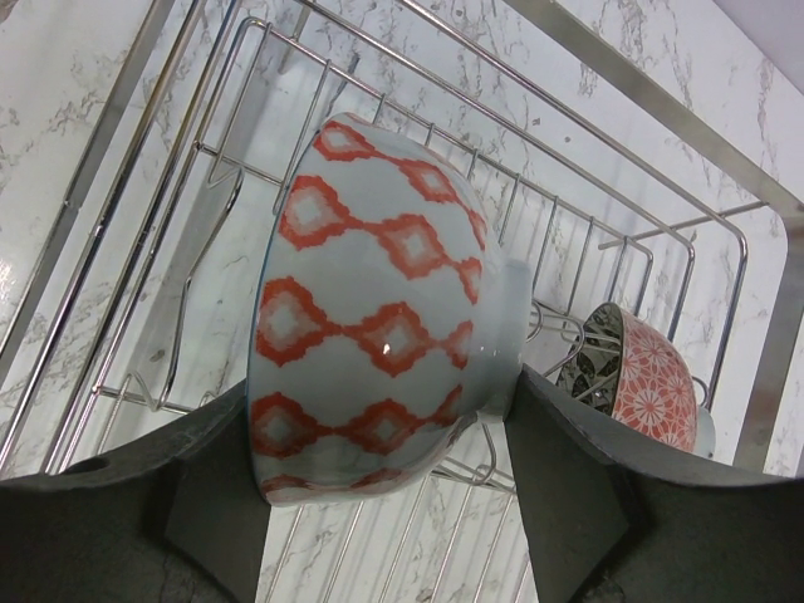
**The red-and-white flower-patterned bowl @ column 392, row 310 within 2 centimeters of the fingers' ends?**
No.

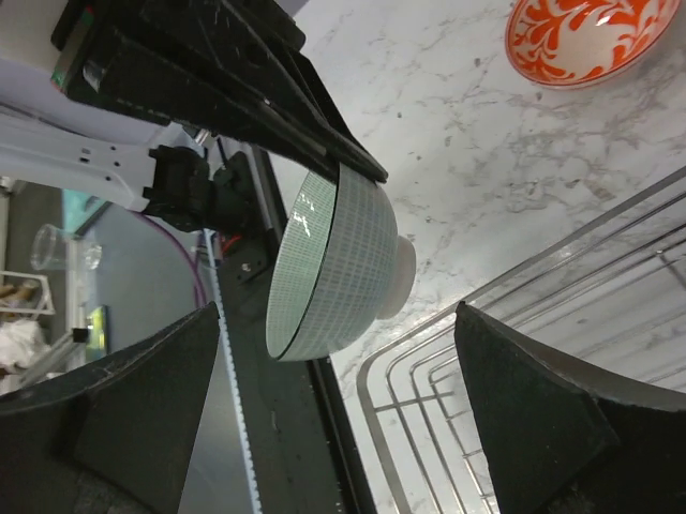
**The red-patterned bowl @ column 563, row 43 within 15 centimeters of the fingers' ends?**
No.

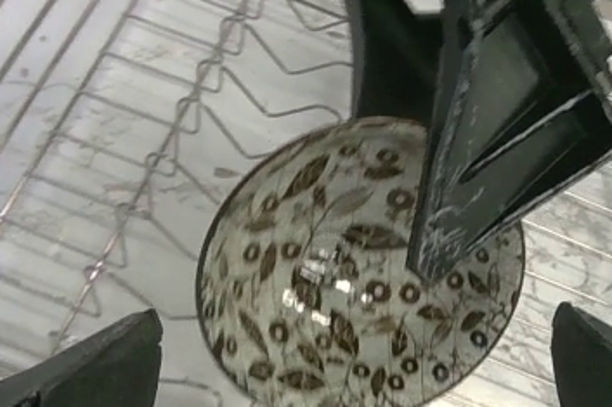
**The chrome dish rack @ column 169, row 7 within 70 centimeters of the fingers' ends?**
Yes.

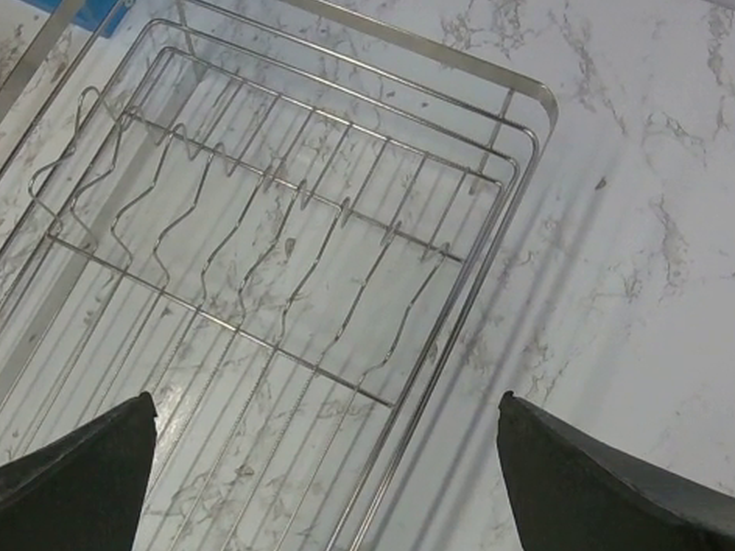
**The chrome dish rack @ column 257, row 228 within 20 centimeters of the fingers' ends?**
No.

